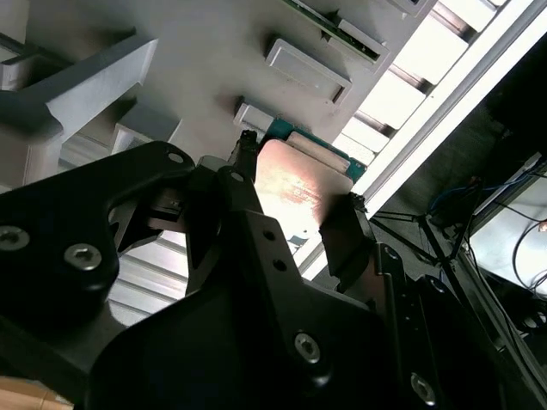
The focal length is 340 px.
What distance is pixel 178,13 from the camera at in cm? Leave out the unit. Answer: 21.1
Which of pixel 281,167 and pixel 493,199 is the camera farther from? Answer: pixel 493,199
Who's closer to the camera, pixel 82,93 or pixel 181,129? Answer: pixel 82,93
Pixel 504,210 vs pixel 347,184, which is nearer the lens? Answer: pixel 347,184
